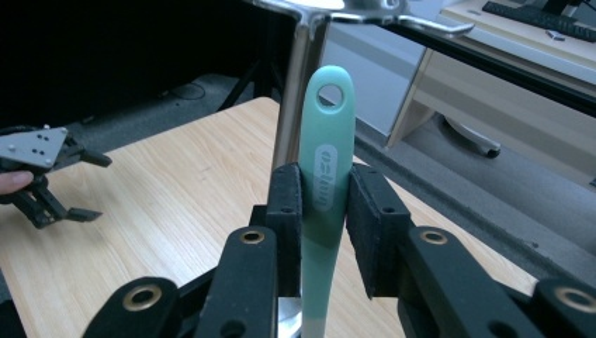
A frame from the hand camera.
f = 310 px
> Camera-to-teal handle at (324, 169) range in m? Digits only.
0.10
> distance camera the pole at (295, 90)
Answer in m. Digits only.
0.17
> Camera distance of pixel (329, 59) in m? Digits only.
1.74
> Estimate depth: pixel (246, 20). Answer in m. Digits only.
1.90
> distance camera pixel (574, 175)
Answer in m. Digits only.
1.22
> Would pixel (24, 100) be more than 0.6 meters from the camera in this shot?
Yes
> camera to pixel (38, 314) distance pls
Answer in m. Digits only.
0.37
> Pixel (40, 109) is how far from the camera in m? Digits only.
1.26
